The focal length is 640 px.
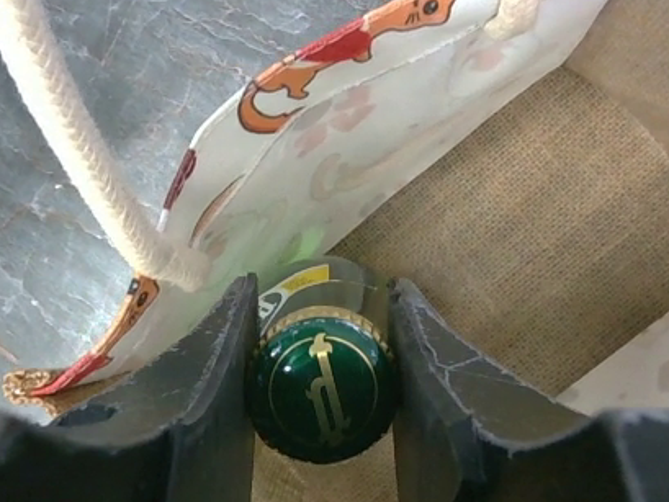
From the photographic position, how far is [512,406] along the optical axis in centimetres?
7.8

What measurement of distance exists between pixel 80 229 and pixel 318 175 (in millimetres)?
153

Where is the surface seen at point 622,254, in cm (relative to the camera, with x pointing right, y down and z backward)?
(12.7, 0.1, -28.1)

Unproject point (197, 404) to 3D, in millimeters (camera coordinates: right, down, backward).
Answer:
(-17, 19, -78)

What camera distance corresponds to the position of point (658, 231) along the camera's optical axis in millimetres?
279

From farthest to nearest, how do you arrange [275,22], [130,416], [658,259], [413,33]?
1. [275,22]
2. [658,259]
3. [413,33]
4. [130,416]

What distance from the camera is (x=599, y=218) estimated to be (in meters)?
0.283

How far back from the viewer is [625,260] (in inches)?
11.06

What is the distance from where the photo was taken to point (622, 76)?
9.42 inches

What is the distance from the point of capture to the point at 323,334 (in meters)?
0.108

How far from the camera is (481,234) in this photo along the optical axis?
0.289 meters

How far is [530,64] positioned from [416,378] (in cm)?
16.5

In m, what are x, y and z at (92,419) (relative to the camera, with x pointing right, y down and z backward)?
(-0.027, 0.019, -0.072)

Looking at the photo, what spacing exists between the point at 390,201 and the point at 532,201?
64 millimetres

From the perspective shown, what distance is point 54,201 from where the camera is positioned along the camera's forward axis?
315mm

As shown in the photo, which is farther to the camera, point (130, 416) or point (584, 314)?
point (584, 314)

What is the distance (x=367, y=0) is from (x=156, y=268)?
8.08 inches

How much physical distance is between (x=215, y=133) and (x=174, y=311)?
0.055 m

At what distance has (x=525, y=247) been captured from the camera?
0.286 metres

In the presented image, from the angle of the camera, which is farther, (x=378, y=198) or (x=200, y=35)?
(x=200, y=35)

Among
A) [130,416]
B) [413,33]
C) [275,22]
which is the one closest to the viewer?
[130,416]

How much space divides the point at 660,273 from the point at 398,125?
0.148 metres

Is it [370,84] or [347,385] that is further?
[370,84]
